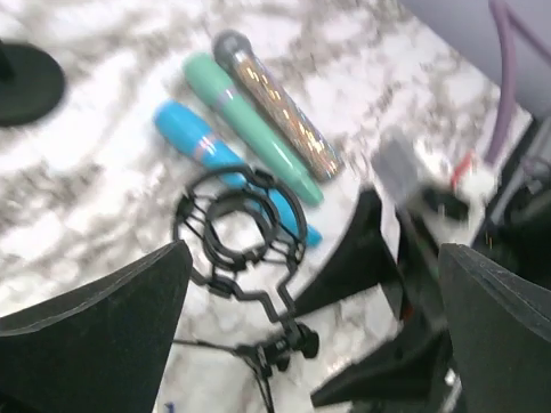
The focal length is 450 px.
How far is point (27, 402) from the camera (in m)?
0.070
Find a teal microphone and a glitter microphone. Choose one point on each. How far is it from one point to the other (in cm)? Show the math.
Teal microphone: at (208, 79), depth ≈ 53.5 cm
Glitter microphone: at (235, 57), depth ≈ 56.1 cm
Difference in the image plane ≈ 4.4 cm
Depth difference = 56.1 - 53.5 = 2.6 cm
Distance = √(difference in the image plane² + depth difference²) = √(4.4² + 2.6²) = 5.1 cm
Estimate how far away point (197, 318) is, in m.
0.459
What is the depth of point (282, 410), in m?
0.451
